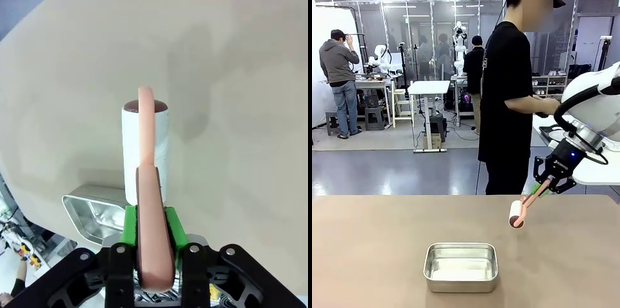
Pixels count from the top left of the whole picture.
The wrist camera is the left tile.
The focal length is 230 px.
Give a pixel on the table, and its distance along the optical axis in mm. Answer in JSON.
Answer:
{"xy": [274, 128], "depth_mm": 240}

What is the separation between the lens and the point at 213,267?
0.098 metres

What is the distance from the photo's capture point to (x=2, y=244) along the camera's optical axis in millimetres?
2322

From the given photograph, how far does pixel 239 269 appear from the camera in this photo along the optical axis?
9.0cm

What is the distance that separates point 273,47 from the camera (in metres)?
0.200

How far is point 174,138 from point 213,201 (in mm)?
110

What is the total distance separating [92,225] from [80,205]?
0.060 m

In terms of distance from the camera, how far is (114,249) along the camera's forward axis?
105 millimetres

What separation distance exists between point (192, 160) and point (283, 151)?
122 millimetres

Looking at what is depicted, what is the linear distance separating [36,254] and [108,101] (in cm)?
206.8

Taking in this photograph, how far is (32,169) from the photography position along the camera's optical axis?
577mm

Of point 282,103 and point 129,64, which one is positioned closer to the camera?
point 282,103

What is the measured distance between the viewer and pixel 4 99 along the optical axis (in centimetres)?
49.1

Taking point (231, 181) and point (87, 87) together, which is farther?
point (87, 87)

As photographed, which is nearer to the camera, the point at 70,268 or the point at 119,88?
the point at 70,268

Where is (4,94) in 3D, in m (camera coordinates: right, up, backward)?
(-0.370, 0.148, -0.482)

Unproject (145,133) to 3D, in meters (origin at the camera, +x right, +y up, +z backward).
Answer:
(-0.006, 0.015, -0.173)

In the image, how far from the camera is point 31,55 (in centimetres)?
37.2
